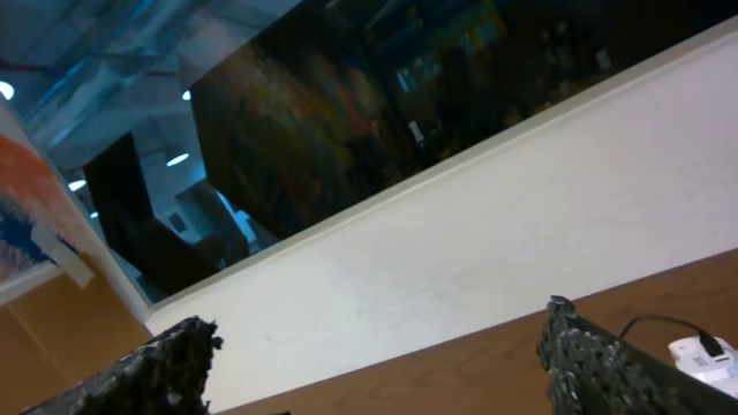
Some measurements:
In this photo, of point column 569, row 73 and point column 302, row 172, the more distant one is point column 302, row 172.
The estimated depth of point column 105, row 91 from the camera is 105.8 centimeters.
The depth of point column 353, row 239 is 87.0 centimeters.
